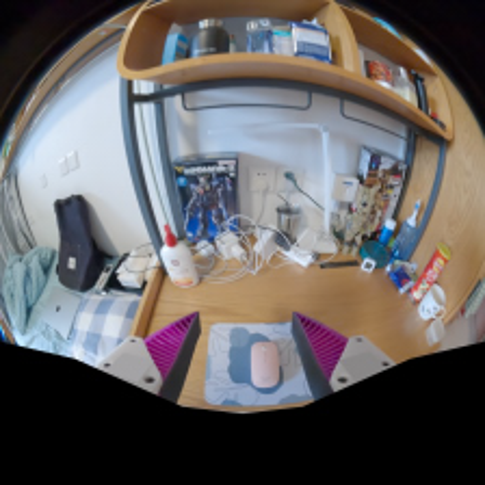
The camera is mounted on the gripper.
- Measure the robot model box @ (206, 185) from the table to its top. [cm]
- It stands 31.1 cm high.
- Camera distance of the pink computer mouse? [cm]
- The camera is 34.3 cm from the pink computer mouse.
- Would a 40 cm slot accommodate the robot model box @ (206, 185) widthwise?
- Yes.
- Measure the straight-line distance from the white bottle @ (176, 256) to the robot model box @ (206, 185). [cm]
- I get 23.0 cm.
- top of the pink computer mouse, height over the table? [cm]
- Its top is 3.8 cm up.
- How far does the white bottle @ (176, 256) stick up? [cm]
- Its top is 16.8 cm up.
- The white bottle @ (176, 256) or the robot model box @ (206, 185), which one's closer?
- The white bottle is closer.
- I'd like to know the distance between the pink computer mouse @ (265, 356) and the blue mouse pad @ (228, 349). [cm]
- That's roughly 9.3 cm.
